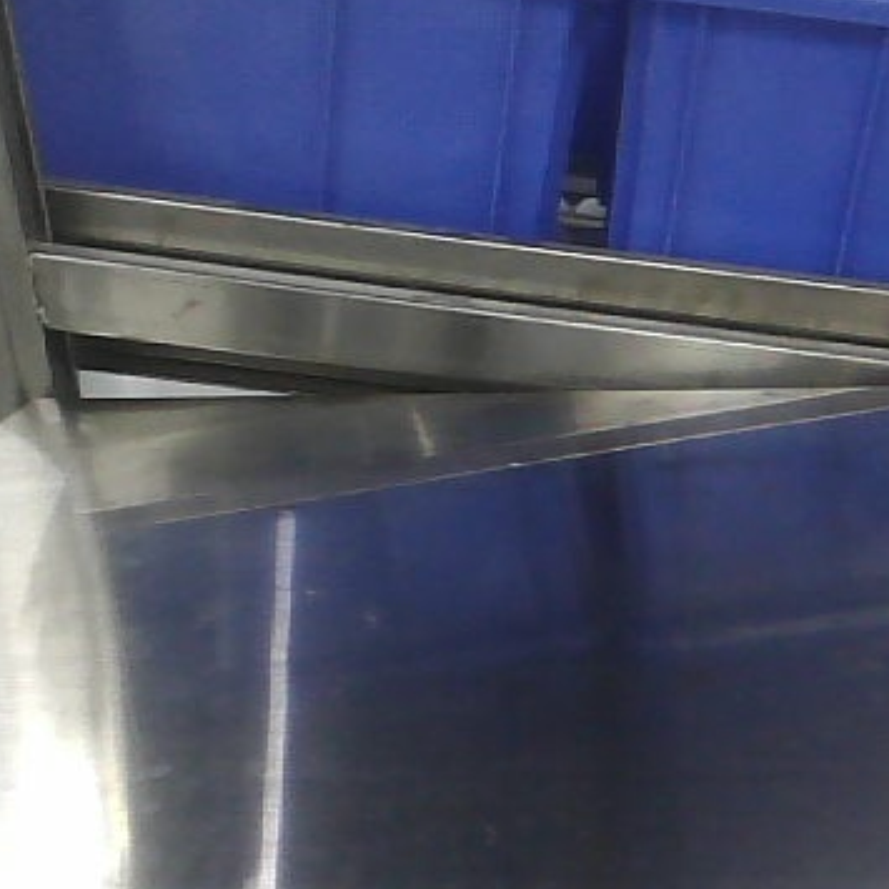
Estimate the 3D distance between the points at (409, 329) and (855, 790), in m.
0.412
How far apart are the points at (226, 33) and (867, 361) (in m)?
0.404
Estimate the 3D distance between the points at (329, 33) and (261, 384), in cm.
20.1
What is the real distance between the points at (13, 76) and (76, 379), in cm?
16.0
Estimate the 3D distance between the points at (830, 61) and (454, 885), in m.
0.550
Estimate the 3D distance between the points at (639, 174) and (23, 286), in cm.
34.3
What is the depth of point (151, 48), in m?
0.691
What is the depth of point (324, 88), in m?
0.700
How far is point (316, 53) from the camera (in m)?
0.696
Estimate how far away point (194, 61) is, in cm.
69.4
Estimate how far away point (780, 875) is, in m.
0.293
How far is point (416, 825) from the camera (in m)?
0.313
